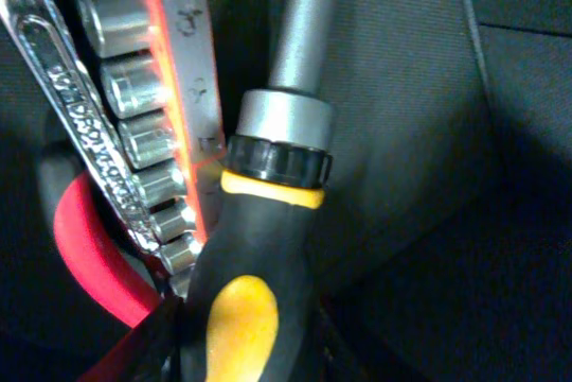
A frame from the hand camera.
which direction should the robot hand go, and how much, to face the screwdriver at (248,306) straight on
0.0 cm left and 1.7 cm up.
